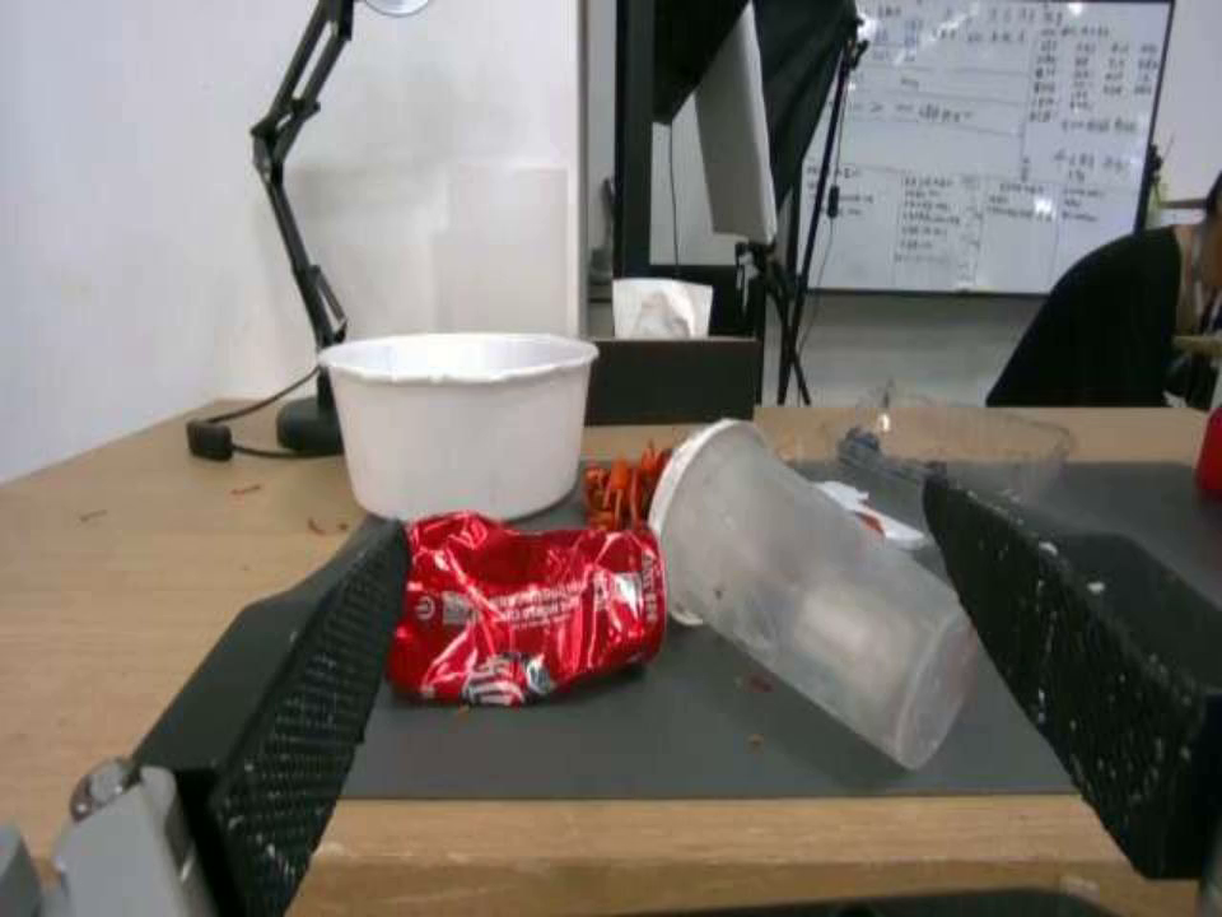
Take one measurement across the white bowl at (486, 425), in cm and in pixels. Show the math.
Actual size: about 18.1 cm
Opposite edges: (341, 427), (581, 424)
Apparent size = sqrt((581 - 341)^2 + (427 - 424)^2) = 240 px
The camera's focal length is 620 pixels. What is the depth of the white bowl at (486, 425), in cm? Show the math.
Depth = focal length * actual size / apparent size = 620 * 18.1 / 240 = 46.8 cm
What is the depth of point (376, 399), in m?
0.425
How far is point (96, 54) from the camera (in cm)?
75.5
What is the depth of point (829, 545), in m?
0.265
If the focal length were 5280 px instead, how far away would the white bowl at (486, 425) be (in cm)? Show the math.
Depth = focal length * actual size / apparent size = 5280 * 18.1 / 240 = 398.2 cm
